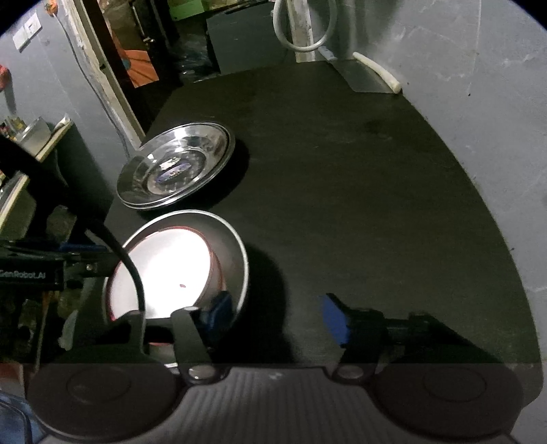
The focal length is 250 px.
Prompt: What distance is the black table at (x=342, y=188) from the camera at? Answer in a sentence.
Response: It's 26 centimeters away.

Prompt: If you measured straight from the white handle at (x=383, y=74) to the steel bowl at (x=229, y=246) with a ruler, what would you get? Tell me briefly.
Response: Somewhere around 46 centimeters.

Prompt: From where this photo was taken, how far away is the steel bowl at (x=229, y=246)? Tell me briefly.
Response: About 17 centimeters.

